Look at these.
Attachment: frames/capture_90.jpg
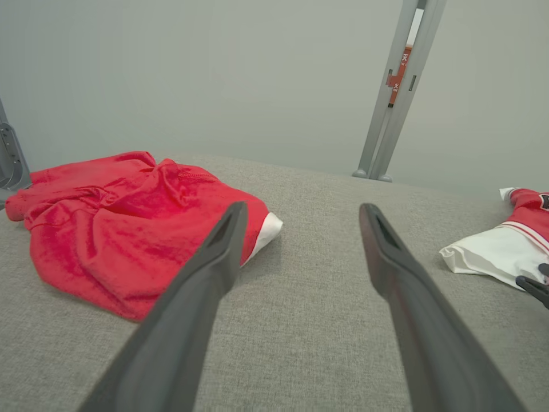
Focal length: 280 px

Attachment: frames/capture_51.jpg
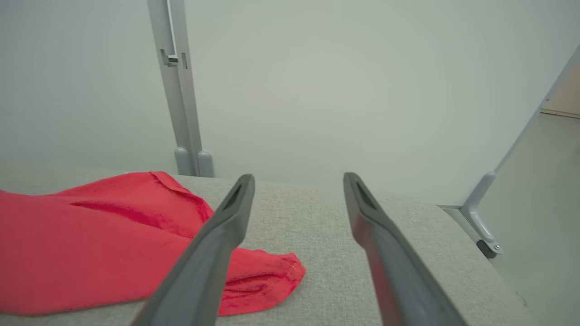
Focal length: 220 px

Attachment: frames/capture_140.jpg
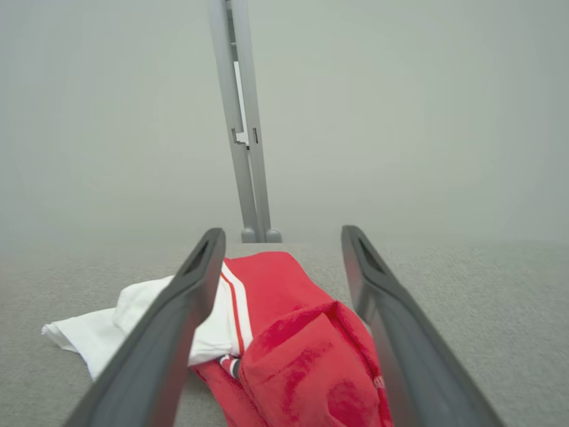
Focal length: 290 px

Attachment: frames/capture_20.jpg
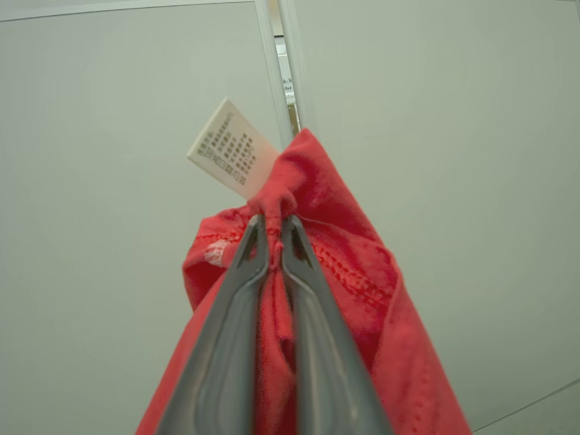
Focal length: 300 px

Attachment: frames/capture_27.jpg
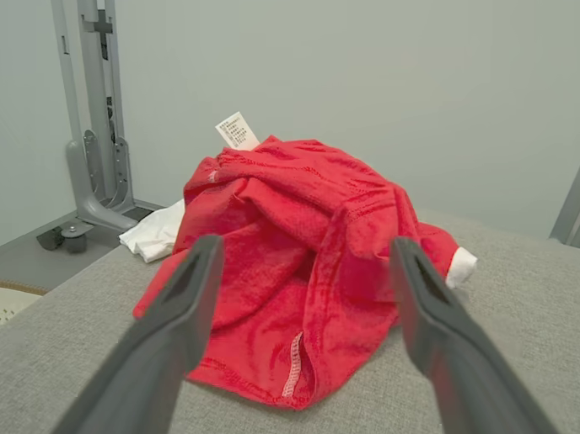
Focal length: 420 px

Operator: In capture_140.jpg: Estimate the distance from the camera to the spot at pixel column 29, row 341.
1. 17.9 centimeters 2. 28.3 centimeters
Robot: 2
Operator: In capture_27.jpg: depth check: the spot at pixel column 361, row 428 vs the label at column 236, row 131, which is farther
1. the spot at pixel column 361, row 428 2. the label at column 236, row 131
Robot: 2
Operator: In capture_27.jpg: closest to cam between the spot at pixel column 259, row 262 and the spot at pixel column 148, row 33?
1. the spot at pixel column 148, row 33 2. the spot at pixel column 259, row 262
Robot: 2
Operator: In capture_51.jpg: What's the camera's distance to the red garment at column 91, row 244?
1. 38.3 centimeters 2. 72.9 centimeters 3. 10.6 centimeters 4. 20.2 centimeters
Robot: 4
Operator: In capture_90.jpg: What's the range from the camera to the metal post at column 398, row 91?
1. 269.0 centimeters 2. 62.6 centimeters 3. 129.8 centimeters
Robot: 2
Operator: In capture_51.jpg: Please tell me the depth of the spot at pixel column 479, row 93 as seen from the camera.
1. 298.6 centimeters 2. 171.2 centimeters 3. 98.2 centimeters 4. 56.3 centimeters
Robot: 4
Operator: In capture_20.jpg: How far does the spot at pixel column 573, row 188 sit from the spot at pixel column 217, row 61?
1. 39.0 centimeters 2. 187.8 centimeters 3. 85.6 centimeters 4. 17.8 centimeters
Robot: 3
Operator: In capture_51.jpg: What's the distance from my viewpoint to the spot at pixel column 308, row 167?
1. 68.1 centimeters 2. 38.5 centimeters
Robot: 1
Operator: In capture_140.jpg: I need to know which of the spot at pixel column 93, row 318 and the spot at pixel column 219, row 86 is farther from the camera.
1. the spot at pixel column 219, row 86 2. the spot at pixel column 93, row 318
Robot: 1
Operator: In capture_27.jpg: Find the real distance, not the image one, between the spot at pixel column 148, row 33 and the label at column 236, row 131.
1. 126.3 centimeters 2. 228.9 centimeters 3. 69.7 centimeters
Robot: 3
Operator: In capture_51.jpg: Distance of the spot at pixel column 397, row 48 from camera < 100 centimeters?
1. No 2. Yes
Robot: 2
